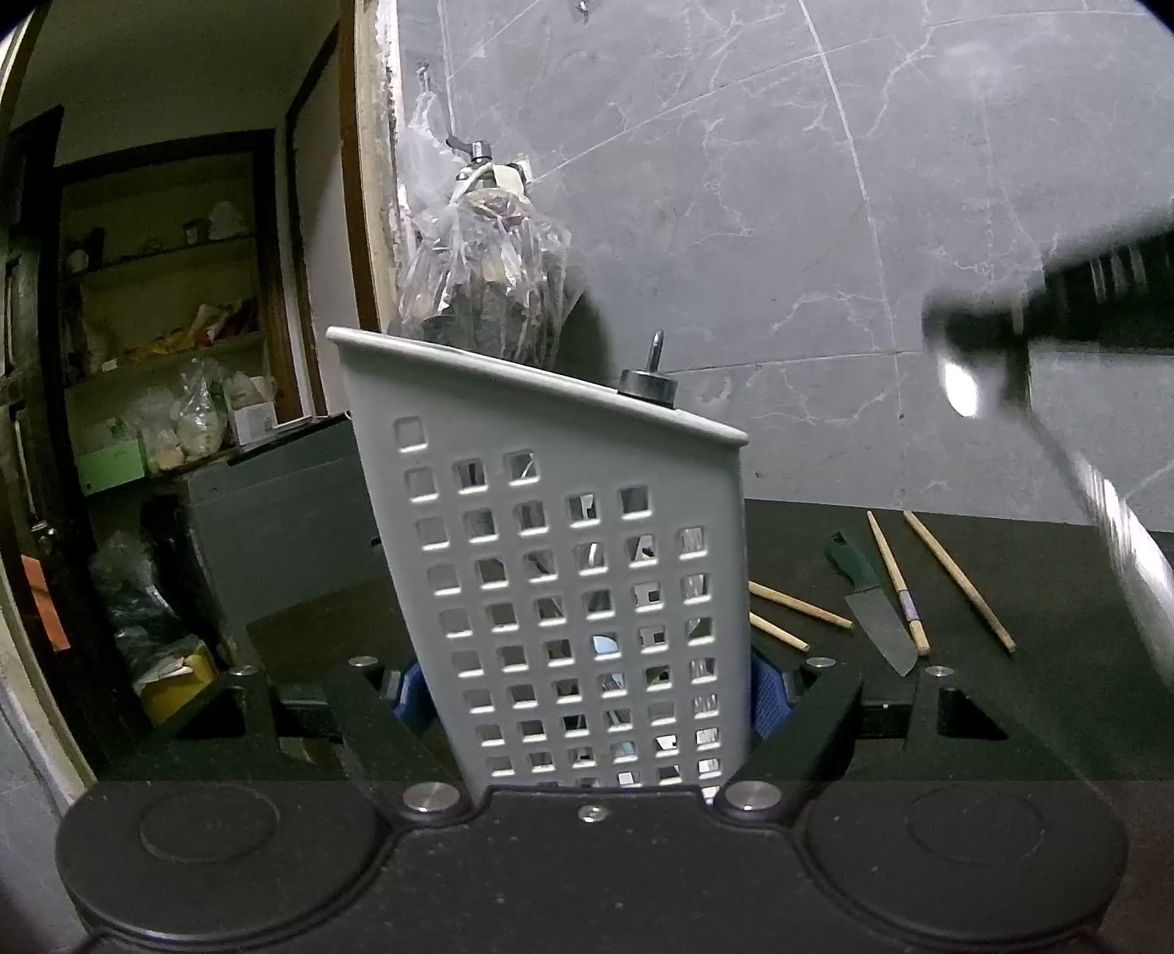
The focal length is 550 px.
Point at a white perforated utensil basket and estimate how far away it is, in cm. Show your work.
Location: (564, 534)
Edges: (389, 563), (745, 559)
Size in the image = √((745 - 389)² + (563 - 559)²) = 356 px
Physical size ≈ 6.7 cm
Distance = focal length · physical size / size in the image = 550 · 6.7 / 356 = 10.4 cm
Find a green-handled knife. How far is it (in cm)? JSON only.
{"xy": [870, 604], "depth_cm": 29.5}
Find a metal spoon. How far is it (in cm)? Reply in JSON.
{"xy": [980, 352], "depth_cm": 35.8}
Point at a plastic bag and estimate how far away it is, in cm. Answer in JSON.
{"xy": [486, 273], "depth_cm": 51.7}
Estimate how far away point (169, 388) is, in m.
1.427
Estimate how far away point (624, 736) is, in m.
0.108
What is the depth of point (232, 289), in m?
1.516
